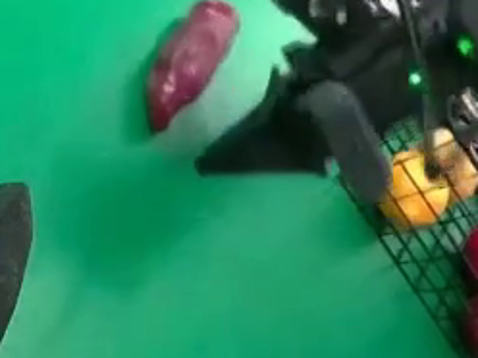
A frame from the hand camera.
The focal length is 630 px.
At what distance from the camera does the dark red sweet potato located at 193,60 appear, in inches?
17.2 in.

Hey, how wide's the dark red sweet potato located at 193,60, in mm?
Somewhere near 43 mm.

